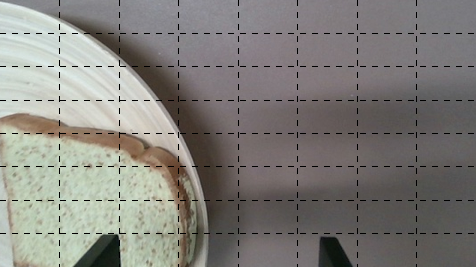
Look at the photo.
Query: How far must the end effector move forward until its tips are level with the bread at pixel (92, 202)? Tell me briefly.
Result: About 4.1 centimeters, forward only.
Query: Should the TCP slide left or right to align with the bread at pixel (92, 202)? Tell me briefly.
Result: Hmm, left.
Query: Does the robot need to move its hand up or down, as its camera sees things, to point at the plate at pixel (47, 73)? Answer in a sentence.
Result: Go up to aim at the plate at pixel (47, 73).
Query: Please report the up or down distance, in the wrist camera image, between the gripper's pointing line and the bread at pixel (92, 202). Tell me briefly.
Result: Target offset 0.6 centimeters up.
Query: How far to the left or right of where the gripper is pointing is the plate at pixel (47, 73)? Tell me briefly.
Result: From here, 11.0 centimeters to the left.
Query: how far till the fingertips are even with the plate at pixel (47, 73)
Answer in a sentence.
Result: That'd be 5.7 centimeters.
